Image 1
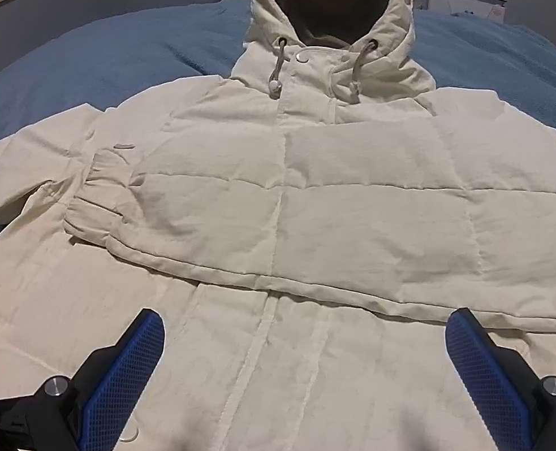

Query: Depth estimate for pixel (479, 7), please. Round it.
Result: 116cm.
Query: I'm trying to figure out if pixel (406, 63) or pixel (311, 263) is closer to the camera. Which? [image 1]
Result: Pixel (311, 263).
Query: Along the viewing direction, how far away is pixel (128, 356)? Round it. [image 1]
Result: 9cm.
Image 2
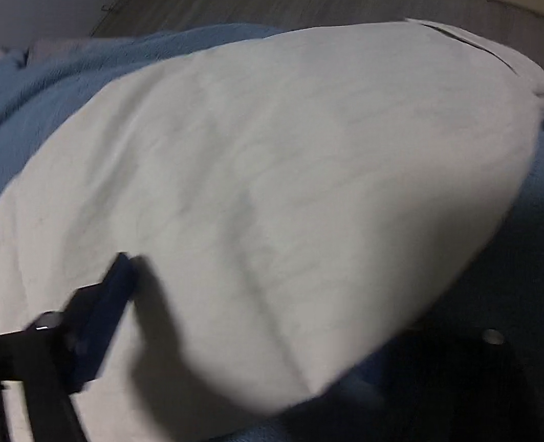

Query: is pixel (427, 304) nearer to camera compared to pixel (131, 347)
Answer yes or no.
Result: Yes.
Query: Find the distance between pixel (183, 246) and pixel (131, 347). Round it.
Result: 4cm.
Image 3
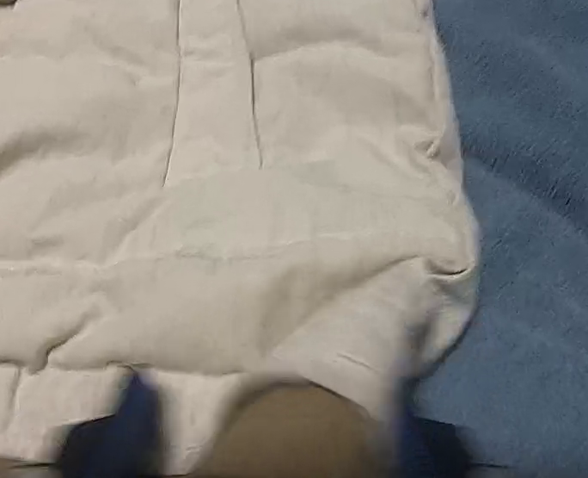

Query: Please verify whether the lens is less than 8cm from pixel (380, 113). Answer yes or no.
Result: No.
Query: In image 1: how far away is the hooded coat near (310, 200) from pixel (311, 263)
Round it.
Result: 5cm.
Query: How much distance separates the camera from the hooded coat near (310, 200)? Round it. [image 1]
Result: 26cm.
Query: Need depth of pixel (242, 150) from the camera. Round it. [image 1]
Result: 31cm.
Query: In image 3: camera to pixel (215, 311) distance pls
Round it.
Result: 15cm.
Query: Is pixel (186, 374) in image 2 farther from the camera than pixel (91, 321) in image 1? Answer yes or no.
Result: No.
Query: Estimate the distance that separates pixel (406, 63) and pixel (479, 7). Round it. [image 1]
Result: 136cm.
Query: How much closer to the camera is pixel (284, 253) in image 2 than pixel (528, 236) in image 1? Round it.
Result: 12cm.
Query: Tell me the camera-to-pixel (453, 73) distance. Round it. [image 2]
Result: 10cm.
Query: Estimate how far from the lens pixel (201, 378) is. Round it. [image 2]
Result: 9cm.
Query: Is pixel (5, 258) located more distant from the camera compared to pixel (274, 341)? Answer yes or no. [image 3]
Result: Yes.
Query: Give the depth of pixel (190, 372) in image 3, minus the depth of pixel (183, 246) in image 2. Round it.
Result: 4cm.
